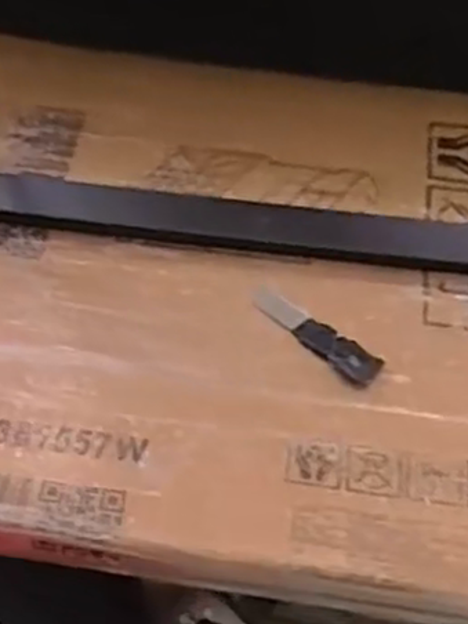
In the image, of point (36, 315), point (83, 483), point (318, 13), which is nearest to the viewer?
point (83, 483)

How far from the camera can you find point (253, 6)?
731 mm

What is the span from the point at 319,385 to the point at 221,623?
0.426 meters

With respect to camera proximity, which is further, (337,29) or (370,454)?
(337,29)

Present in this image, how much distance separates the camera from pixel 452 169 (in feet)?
2.364

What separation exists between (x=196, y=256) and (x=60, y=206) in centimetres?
9.9

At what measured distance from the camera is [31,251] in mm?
653

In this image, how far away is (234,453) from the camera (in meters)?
0.583

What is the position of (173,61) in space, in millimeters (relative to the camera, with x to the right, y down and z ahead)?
(-47, -193, 761)

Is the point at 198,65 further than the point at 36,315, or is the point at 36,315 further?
the point at 198,65

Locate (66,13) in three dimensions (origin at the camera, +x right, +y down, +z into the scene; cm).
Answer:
(-12.6, -22.6, 74.1)

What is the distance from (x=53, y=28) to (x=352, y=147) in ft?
0.813

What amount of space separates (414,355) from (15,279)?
262 mm

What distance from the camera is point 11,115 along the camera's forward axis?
0.708m

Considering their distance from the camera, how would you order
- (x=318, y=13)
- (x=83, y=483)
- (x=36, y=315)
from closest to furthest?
(x=83, y=483), (x=36, y=315), (x=318, y=13)

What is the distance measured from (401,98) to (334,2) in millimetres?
91

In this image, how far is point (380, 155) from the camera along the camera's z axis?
719 mm

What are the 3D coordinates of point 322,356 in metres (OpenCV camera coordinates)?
(0.055, 0.028, 0.626)

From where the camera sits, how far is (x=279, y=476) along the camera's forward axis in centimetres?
57.7

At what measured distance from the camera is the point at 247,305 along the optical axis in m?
0.641

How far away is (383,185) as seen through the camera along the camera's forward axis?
0.713 m
